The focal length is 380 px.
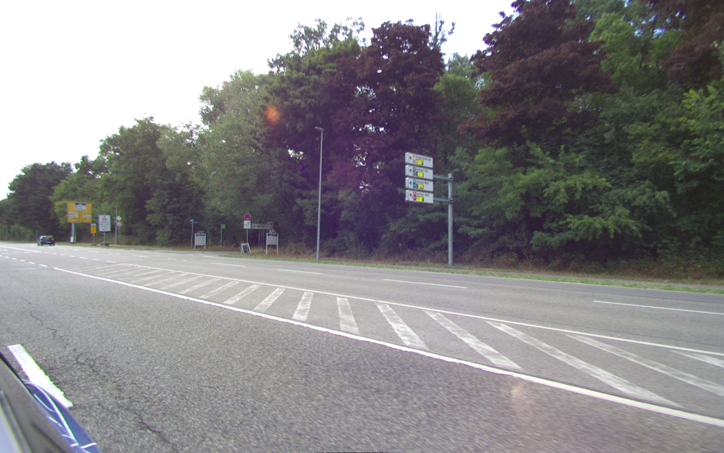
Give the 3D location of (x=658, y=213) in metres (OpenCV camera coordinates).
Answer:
(11.46, -0.42, 14.29)

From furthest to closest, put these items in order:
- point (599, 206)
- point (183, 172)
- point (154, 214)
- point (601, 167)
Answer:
point (154, 214) → point (183, 172) → point (601, 167) → point (599, 206)

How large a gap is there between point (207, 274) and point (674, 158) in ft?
57.5

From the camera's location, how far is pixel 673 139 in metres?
15.0

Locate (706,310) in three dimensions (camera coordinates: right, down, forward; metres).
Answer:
(6.80, 1.61, 7.32)

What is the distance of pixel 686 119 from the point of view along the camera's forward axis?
45.5ft

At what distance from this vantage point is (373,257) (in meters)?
24.5

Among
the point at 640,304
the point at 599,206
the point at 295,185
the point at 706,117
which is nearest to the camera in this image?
the point at 640,304

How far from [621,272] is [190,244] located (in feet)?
142

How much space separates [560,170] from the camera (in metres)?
15.7

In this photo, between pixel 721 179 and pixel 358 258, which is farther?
pixel 358 258

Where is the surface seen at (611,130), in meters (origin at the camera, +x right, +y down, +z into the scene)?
(10.59, -3.80, 15.61)

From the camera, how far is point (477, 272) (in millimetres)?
15650

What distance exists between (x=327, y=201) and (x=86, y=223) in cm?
5241

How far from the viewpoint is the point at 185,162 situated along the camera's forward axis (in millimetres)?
38786

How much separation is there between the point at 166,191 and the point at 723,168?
4769 cm

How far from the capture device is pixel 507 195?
16.7 meters

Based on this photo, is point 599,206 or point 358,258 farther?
point 358,258

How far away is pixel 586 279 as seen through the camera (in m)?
13.5

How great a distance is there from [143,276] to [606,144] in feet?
66.9

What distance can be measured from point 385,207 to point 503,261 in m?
9.82

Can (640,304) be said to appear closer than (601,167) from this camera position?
Yes

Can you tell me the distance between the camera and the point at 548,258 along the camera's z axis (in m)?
17.7
